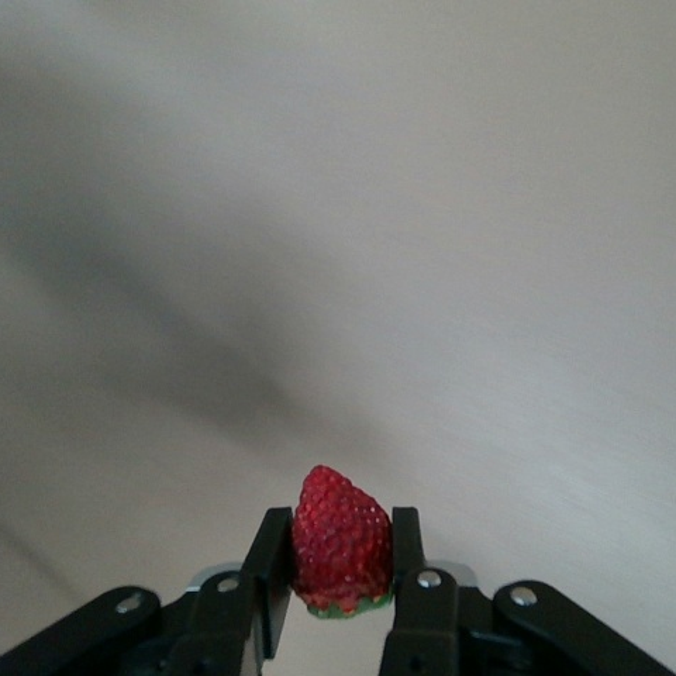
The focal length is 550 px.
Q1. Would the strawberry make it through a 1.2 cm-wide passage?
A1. No.

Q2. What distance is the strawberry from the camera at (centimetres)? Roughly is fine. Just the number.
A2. 13

